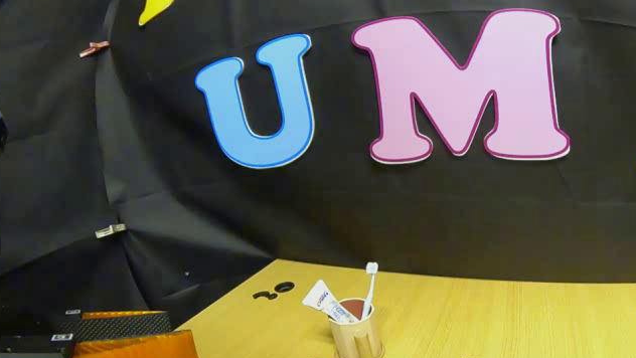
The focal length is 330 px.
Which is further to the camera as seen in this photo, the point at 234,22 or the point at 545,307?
the point at 234,22

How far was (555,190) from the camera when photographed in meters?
0.45

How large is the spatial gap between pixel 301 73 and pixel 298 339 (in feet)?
1.91

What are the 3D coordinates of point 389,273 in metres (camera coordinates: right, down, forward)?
(0.173, 0.262, 0.747)

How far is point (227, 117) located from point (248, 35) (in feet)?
0.71

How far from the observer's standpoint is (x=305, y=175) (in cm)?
72.0

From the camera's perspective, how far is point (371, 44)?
1.758ft

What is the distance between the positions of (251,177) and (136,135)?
0.50 metres

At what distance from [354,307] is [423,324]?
14.4cm

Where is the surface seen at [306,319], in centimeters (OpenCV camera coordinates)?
(-3.5, 32.7, 61.6)

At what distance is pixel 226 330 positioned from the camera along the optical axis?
2.035 ft

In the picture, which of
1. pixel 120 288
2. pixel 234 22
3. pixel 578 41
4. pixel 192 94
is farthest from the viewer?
pixel 120 288

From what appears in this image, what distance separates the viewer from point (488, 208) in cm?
53.1

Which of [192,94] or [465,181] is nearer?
[465,181]

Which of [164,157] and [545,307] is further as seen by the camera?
[164,157]

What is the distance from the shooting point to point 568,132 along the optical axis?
41.0 cm

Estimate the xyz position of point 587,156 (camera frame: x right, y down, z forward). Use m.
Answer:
(0.439, -0.064, 0.401)

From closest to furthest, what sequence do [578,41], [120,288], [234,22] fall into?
[578,41] → [234,22] → [120,288]

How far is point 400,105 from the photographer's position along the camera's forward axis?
0.55m

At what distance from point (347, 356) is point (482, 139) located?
46.9cm

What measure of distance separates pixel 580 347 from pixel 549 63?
52.3cm

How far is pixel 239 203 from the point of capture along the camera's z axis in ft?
2.94

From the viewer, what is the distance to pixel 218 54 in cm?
68.4
